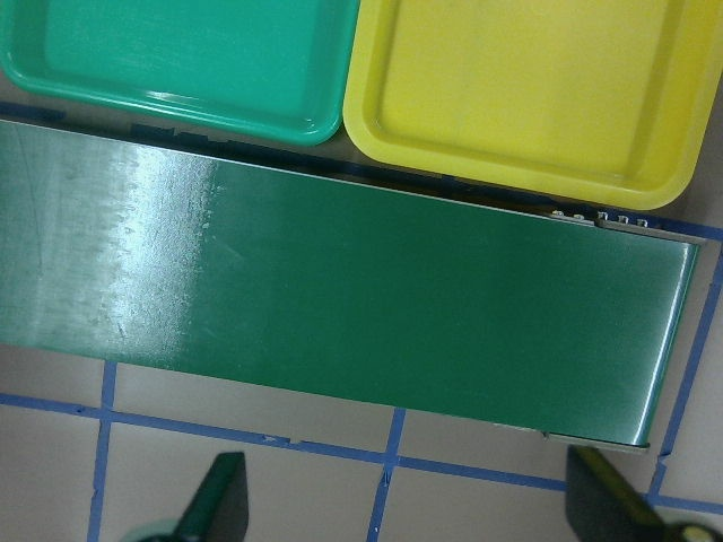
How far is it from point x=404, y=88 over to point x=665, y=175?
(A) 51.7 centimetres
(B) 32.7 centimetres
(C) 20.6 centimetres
C
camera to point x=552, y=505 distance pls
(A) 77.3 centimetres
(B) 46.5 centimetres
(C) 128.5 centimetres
B
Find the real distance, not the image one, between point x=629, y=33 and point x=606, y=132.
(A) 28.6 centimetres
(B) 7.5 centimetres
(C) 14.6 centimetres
B
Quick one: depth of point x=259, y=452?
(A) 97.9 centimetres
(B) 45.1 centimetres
B
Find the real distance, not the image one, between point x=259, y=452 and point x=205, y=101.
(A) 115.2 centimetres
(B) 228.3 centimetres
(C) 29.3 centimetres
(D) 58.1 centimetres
C
